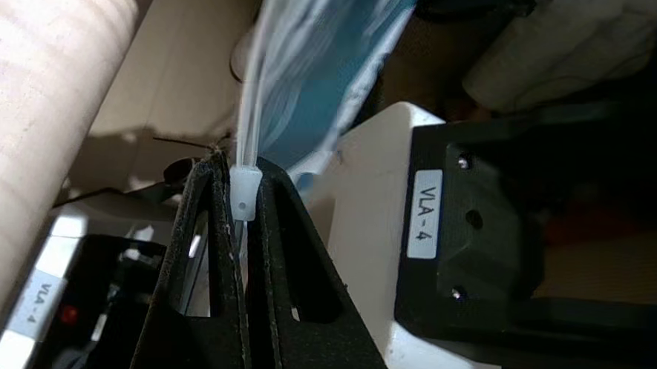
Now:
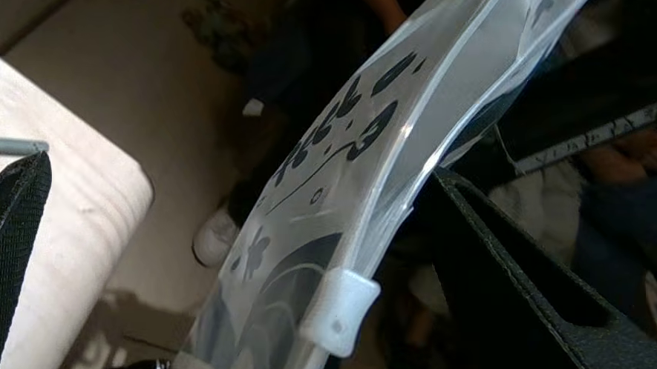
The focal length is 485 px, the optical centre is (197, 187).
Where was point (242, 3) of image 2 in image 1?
out of view
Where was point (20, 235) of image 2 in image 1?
on the gripper
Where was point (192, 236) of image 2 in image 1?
[229, 53]
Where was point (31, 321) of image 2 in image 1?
[41, 101]
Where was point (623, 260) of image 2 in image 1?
out of view
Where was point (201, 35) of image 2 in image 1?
out of view
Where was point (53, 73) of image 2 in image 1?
out of view
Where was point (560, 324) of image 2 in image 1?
on the gripper
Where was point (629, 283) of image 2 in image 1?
out of view
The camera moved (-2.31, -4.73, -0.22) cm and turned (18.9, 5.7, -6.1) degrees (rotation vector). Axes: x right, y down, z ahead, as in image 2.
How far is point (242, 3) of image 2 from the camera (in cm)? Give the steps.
Same point in image 1: out of view, so can't triangulate
Depth by eye ~ 224.1 cm
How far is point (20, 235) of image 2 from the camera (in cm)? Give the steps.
Same point in image 1: it moves with the camera, so can't triangulate
Depth by eye ~ 10.1 cm
